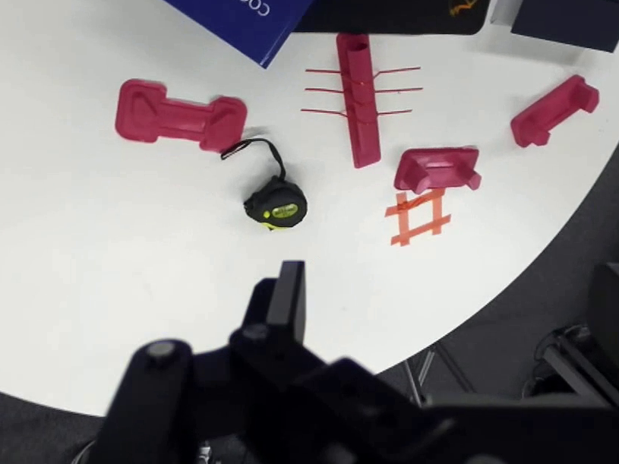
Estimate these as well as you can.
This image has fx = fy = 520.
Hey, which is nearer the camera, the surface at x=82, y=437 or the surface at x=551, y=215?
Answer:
The surface at x=551, y=215.
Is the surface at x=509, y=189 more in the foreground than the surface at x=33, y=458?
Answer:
Yep.
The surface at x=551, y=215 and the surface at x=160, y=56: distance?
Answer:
77.3 cm.
